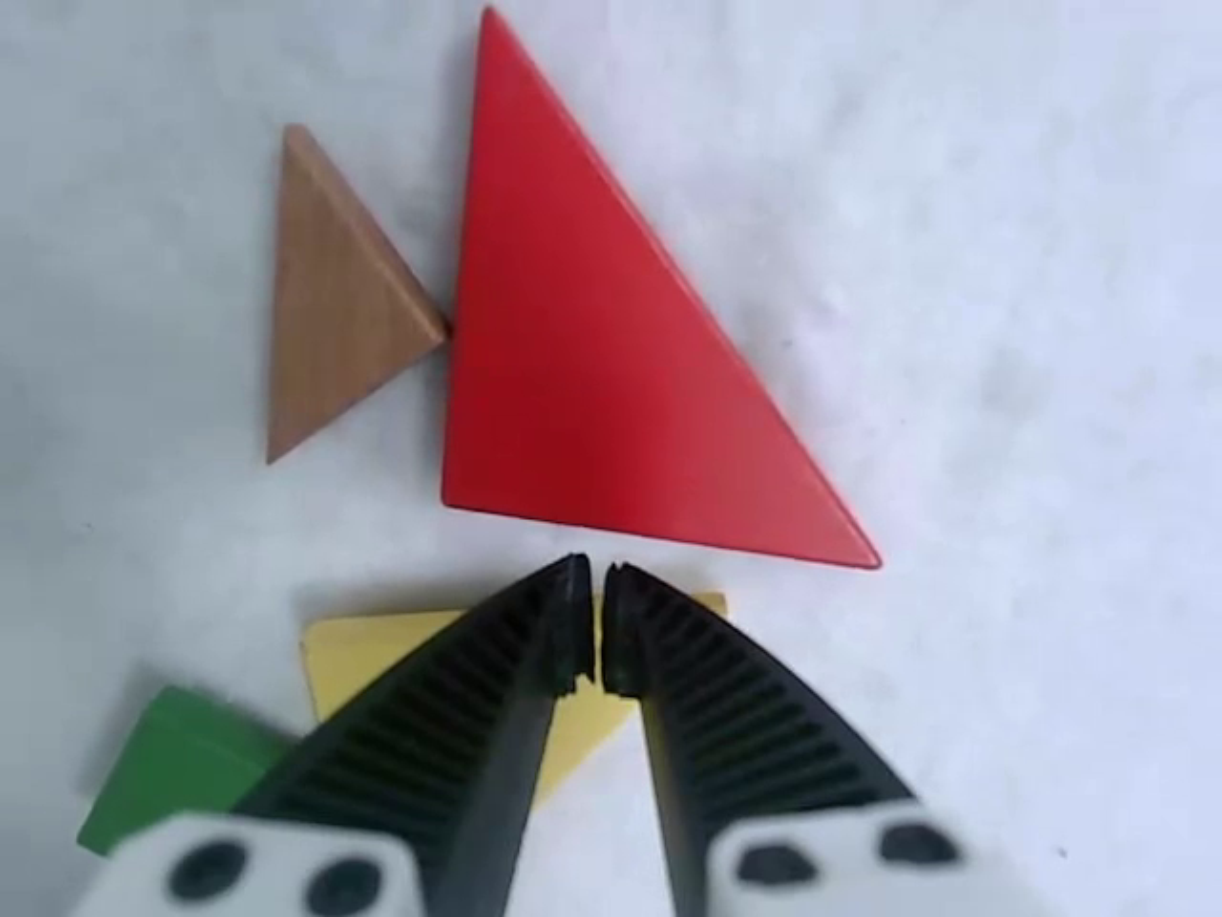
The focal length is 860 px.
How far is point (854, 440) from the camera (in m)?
0.127
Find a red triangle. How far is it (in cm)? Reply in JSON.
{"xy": [590, 383], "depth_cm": 11.9}
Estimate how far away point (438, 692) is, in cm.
9.9
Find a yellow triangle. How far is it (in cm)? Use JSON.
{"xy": [363, 660], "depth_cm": 13.6}
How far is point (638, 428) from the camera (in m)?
0.121
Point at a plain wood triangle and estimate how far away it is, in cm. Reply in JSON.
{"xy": [333, 298], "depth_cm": 11.5}
